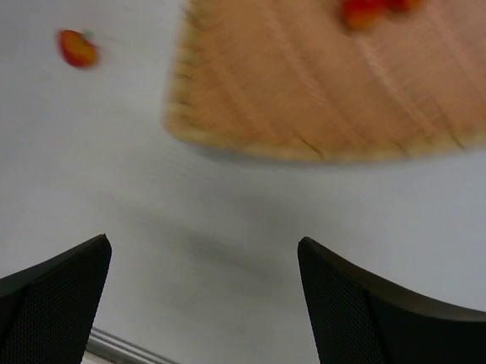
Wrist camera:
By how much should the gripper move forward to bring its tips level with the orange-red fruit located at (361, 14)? roughly 0.116 m
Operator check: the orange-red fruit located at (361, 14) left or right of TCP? right
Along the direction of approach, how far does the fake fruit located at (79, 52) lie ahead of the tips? roughly 0.132 m
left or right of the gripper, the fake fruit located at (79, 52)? left
